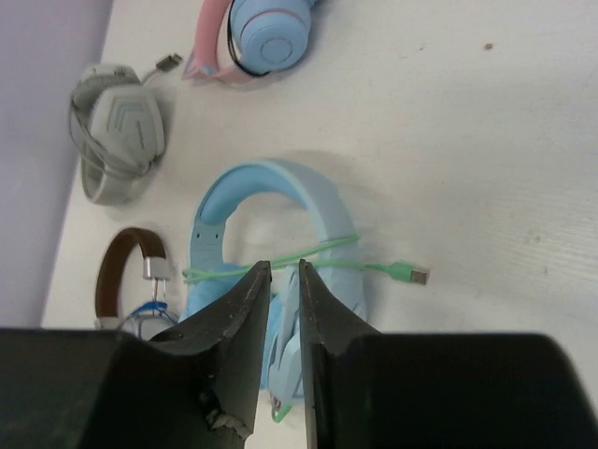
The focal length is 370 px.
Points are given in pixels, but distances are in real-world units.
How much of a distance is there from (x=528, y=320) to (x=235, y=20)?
1.222 feet

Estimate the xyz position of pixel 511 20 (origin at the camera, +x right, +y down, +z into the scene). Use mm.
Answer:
(167, -165, 285)

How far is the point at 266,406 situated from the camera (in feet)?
1.23

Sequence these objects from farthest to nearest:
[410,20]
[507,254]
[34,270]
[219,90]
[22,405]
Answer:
[34,270]
[219,90]
[410,20]
[507,254]
[22,405]

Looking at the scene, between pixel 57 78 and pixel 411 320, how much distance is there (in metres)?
0.76

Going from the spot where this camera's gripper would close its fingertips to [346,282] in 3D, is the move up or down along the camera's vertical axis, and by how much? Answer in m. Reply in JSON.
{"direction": "down", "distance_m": 0.021}

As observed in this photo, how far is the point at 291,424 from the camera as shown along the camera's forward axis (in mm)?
353

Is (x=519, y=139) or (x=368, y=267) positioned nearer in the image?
(x=519, y=139)

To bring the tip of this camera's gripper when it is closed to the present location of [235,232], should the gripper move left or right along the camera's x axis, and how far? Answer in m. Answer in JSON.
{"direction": "left", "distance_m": 0.068}

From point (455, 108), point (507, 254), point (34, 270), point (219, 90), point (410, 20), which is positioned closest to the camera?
point (507, 254)

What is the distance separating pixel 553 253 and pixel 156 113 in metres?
0.49

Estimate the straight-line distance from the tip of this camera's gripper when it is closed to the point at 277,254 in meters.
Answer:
0.24

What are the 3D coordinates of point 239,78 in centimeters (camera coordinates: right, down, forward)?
(-6.8, -17.3, 41.5)

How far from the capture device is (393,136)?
33.1cm

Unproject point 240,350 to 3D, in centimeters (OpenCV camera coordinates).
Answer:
(-1.0, 2.1, 6.4)

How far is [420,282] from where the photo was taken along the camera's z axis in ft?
0.98

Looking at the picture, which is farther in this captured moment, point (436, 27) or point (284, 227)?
point (284, 227)

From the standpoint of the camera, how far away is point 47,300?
2.327ft

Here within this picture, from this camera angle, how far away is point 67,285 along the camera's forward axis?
664mm

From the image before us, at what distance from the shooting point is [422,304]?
0.30m

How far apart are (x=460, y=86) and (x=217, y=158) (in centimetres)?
29.2

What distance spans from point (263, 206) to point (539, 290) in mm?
271

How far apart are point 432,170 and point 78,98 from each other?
0.49 m

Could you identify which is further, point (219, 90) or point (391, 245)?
point (219, 90)

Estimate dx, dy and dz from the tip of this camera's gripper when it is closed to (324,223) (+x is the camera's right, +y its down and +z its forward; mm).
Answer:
(24, -21, 107)

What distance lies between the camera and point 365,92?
353 millimetres

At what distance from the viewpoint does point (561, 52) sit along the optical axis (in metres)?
0.26
